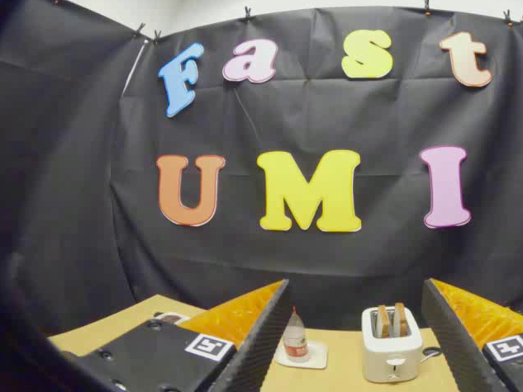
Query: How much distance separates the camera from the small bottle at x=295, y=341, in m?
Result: 0.550 metres.
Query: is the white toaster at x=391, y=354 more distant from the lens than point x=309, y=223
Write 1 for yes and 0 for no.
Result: 0
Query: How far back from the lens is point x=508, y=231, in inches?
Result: 23.3 inches.
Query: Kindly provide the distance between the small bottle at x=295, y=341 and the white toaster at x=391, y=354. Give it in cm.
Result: 23.4 centimetres.
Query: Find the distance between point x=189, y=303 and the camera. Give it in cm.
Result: 104.6 centimetres.
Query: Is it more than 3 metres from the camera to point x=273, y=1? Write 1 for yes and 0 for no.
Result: 0
